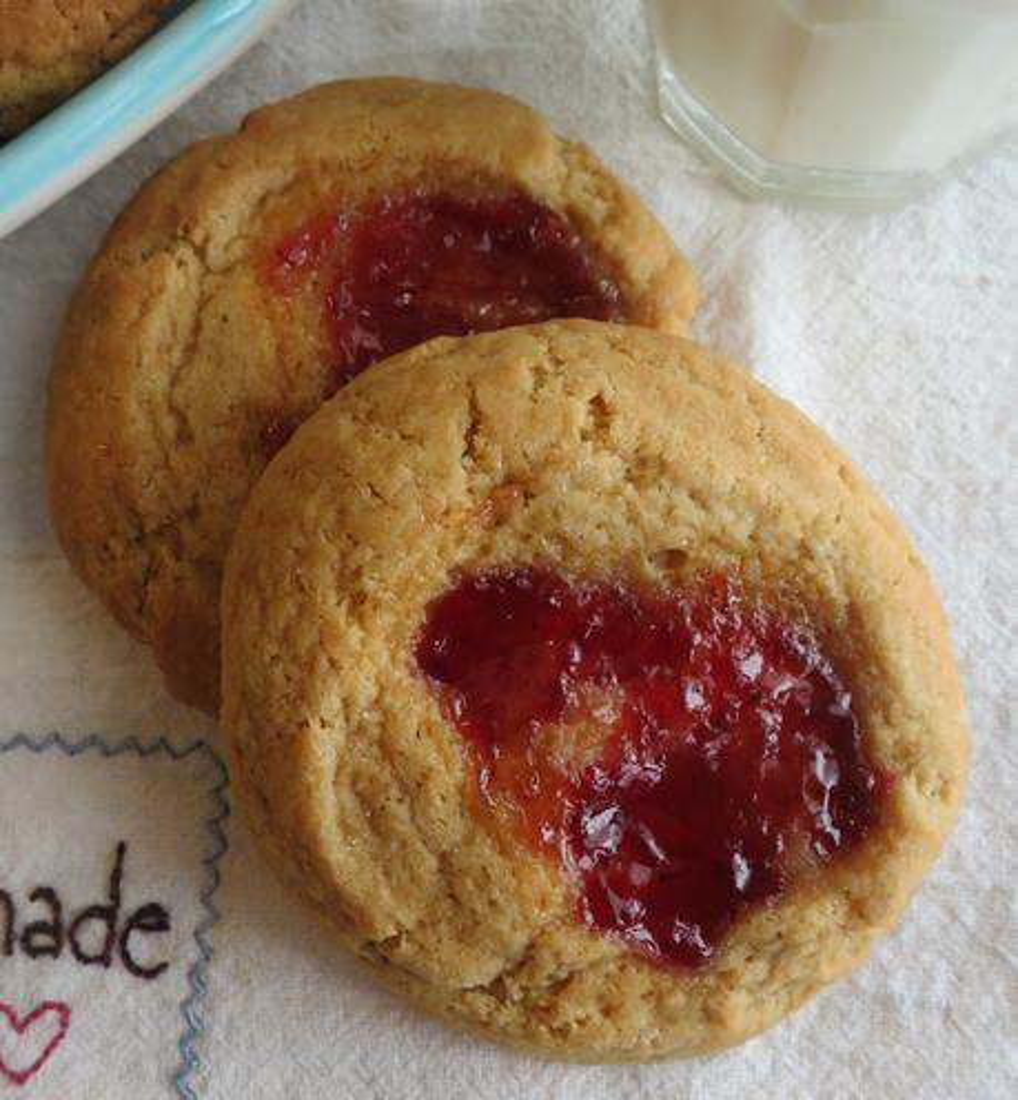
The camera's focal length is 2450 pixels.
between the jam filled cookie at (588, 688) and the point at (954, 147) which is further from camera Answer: point at (954, 147)
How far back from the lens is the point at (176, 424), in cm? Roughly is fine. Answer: 26
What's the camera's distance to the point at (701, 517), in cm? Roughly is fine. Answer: 25
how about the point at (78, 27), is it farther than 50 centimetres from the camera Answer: nope
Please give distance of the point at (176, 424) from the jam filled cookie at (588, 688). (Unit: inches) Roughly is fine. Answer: 2
